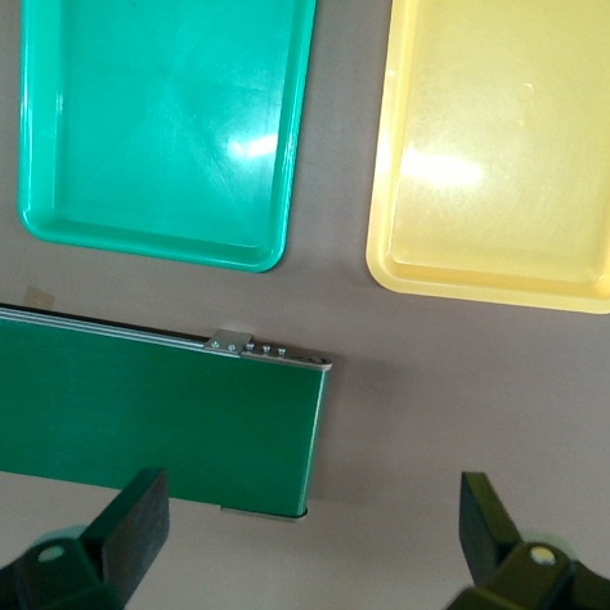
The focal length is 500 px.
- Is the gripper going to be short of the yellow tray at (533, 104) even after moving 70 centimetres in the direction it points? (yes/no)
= no
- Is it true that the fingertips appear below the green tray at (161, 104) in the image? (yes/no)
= yes
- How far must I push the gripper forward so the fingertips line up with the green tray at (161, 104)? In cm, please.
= 33.2
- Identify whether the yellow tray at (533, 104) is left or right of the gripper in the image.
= right
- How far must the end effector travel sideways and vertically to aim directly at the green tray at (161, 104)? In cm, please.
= 16.6 to the left; 21.1 up
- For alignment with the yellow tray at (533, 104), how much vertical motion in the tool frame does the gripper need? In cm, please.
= 20.9 up
